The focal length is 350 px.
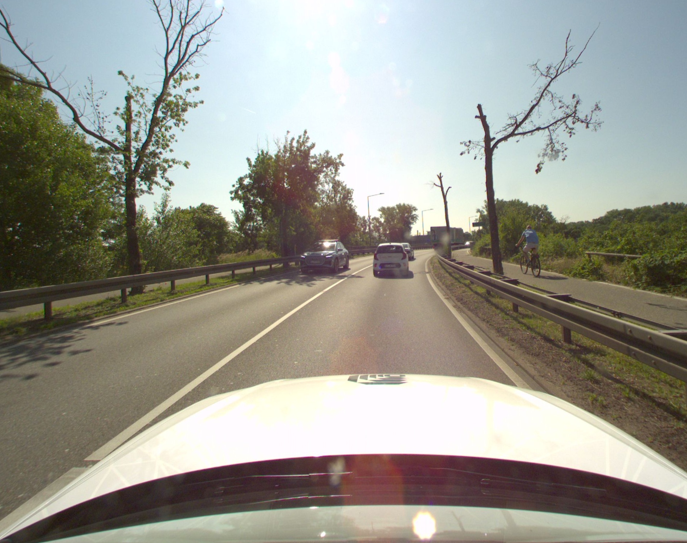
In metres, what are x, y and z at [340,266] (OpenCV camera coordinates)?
(-0.10, -0.29, 19.05)

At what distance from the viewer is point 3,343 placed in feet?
19.9

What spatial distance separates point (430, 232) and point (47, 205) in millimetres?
46297

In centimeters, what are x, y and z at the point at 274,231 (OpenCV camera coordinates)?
(-727, -427, 3834)

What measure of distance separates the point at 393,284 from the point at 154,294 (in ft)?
24.5

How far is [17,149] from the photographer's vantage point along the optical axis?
507 inches

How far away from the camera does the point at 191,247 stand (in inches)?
1171

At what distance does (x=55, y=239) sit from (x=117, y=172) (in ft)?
16.3

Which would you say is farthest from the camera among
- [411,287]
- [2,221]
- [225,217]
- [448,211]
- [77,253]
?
[225,217]

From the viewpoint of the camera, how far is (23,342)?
6120 mm

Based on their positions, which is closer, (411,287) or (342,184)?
(411,287)

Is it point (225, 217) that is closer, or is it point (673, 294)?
point (673, 294)

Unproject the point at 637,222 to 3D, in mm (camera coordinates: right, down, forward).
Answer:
(9823, -1604, 10897)

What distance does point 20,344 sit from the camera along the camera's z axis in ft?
19.5

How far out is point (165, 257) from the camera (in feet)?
67.6

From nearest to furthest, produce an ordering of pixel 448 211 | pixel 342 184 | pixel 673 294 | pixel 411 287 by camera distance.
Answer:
1. pixel 673 294
2. pixel 411 287
3. pixel 448 211
4. pixel 342 184

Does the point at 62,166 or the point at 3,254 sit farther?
the point at 62,166

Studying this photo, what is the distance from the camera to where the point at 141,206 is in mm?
18772

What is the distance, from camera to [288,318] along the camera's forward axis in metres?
7.35

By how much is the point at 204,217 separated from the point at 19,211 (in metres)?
15.1

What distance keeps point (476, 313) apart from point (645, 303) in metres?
3.28

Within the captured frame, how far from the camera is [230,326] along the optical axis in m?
6.75

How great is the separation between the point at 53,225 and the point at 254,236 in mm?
30530
